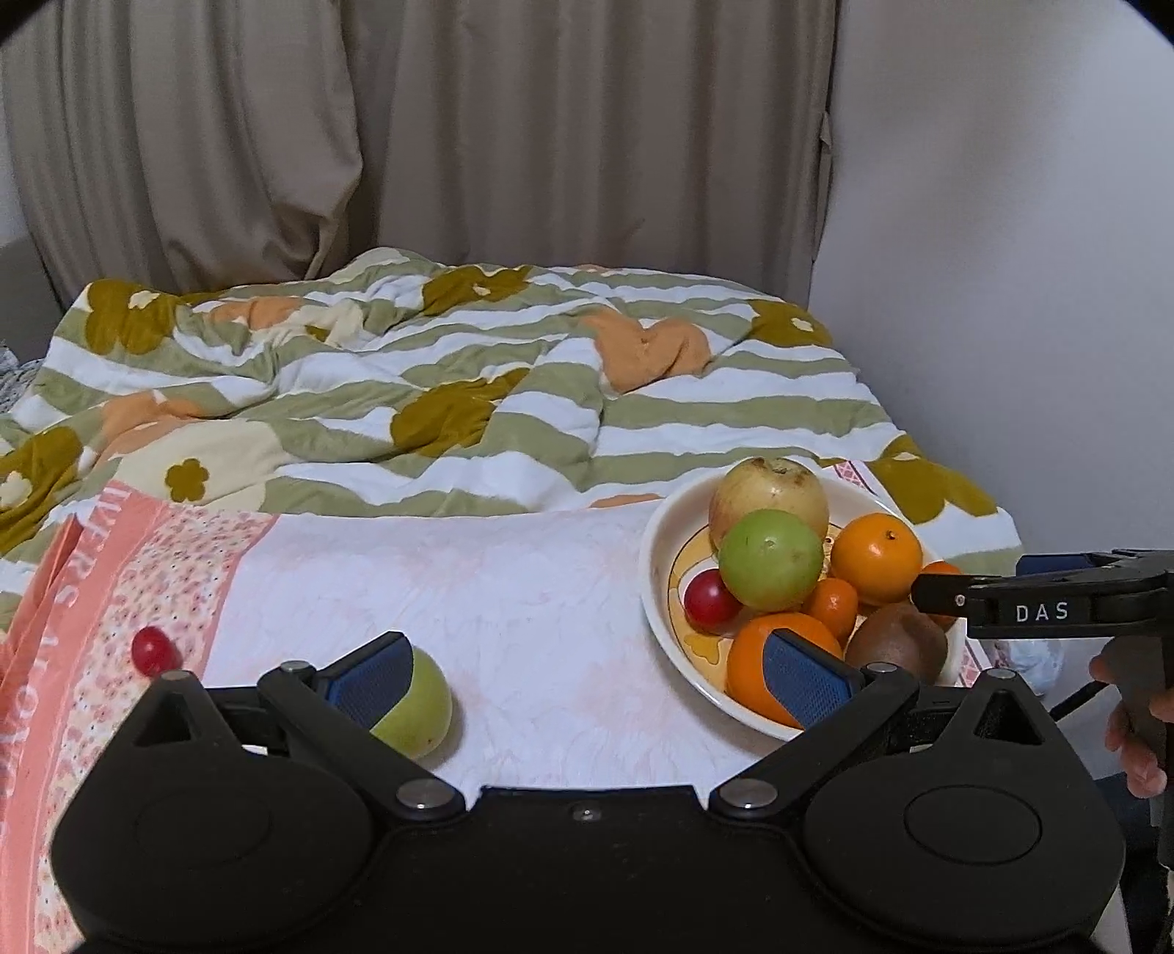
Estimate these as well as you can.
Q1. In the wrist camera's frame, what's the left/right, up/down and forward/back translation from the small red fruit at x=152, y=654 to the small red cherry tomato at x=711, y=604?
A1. right 314 millimetres; up 33 millimetres; forward 49 millimetres

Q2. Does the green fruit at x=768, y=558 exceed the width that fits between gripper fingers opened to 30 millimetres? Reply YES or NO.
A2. YES

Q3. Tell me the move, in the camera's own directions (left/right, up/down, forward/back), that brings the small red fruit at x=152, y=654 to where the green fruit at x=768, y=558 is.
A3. right 333 millimetres; up 60 millimetres; forward 13 millimetres

